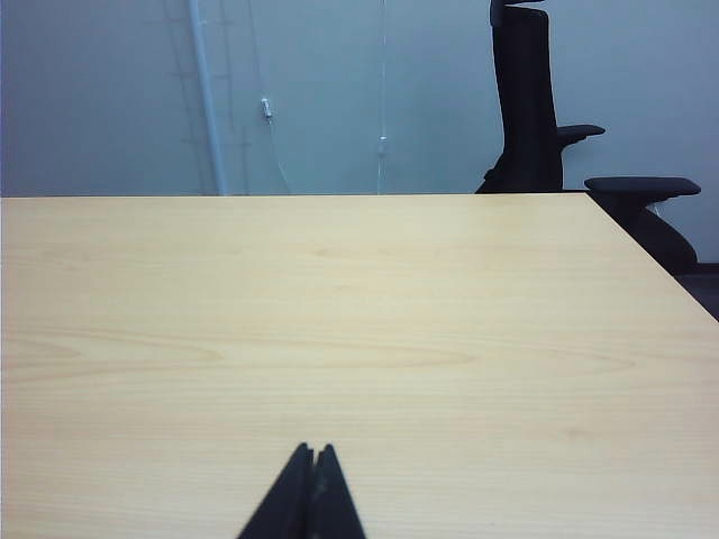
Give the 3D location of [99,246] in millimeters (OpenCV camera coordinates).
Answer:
(-307, -25, 592)

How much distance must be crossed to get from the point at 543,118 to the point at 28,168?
75.66 inches

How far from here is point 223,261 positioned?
0.551 m

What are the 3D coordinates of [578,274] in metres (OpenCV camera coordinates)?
(0.209, 0.007, 0.506)

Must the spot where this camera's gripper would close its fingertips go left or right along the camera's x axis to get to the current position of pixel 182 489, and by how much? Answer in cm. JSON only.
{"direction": "left", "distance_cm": 9.3}

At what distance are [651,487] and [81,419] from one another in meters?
0.349

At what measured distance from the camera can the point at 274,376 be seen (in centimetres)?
37.3

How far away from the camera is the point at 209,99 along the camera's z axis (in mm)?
1891

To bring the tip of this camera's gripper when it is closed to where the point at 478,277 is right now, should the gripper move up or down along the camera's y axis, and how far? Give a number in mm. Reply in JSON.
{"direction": "up", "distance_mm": 27}

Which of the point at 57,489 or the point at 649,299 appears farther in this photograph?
the point at 649,299

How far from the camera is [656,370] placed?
1.220 feet

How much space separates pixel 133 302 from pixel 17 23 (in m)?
1.882

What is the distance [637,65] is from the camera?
5.823 feet

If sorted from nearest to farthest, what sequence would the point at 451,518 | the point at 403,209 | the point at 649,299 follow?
the point at 451,518
the point at 649,299
the point at 403,209

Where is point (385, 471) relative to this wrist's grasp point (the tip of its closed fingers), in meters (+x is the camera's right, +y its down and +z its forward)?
(0.020, 0.080, 0.199)

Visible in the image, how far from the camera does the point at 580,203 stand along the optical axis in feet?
2.278

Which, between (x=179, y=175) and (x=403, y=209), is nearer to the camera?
(x=403, y=209)

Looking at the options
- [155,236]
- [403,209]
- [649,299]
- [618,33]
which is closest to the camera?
[649,299]

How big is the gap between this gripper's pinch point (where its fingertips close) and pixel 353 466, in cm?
21.7

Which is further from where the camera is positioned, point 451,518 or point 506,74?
point 506,74

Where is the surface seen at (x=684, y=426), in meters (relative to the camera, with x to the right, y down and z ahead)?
(0.200, 0.100, 0.322)

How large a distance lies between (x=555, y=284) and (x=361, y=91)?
1.534 m

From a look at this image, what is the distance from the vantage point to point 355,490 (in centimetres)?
28.4

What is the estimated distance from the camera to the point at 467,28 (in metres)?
1.757

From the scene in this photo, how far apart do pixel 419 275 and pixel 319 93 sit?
4.991ft

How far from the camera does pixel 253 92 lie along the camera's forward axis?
187.8cm

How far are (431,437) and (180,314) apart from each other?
0.253 m
